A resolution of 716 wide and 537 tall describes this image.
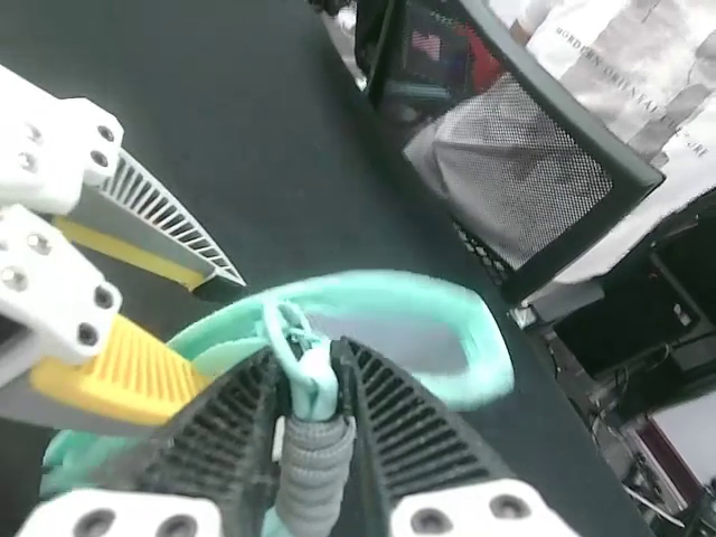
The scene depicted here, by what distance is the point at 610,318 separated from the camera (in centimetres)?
144.5

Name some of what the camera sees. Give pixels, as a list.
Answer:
- mesh chair (526, 168)

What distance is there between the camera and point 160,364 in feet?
0.457

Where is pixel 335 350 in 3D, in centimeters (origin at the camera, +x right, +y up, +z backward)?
(-0.4, -2.2, -12.4)

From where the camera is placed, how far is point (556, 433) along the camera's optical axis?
48.1 centimetres

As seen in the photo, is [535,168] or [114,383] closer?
[114,383]

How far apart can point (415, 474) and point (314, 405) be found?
39 millimetres

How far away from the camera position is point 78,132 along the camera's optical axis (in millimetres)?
142

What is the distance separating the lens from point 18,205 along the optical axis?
0.373ft

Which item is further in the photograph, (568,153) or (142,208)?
(568,153)

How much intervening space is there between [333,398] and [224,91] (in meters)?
0.477

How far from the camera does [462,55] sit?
1.926 feet

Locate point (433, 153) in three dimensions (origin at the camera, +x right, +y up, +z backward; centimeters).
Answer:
(10.8, 14.2, -67.1)

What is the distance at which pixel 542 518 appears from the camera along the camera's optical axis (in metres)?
0.074

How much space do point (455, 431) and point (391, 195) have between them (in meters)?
0.480

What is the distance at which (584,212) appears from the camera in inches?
21.29

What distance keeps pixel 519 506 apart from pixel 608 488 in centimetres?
48.2

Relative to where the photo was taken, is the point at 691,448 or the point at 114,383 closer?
the point at 114,383
